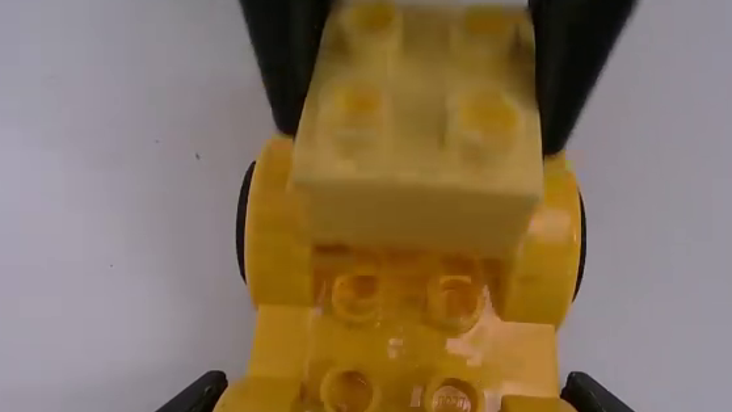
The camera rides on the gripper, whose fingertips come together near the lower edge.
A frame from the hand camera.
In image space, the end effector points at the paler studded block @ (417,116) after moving up.
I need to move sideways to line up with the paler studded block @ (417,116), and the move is 0.4 cm to the right.
